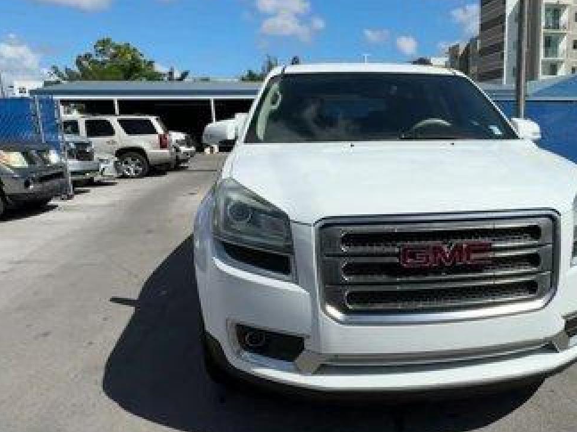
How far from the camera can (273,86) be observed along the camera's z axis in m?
4.38

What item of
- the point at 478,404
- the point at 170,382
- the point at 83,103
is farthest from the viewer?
the point at 83,103

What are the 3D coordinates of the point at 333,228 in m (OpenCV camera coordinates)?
(0.18, 0.05, 2.38)

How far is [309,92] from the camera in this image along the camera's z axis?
4.17m

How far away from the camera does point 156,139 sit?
65.8 ft

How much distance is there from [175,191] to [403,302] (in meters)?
12.9

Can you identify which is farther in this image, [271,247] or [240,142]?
[240,142]

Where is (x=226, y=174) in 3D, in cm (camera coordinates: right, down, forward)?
(-30, -21, 312)

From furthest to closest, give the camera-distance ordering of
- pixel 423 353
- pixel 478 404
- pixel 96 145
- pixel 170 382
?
pixel 96 145 > pixel 170 382 > pixel 478 404 > pixel 423 353

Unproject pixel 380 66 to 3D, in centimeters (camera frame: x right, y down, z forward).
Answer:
(71, -116, 459)

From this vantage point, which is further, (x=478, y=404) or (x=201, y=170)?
(x=201, y=170)

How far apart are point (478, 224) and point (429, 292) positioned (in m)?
0.35

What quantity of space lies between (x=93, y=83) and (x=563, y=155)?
3367cm

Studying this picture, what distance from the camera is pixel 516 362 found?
7.89ft

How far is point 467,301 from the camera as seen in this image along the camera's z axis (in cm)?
239

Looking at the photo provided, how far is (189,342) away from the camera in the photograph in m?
4.16

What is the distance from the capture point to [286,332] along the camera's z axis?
8.04ft

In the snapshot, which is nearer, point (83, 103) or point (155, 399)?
point (155, 399)

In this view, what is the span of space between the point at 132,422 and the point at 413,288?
1693mm

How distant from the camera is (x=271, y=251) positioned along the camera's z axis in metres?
2.49

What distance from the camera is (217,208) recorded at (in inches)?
113

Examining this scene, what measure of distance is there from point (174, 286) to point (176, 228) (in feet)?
11.4

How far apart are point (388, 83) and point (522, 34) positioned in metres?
7.19
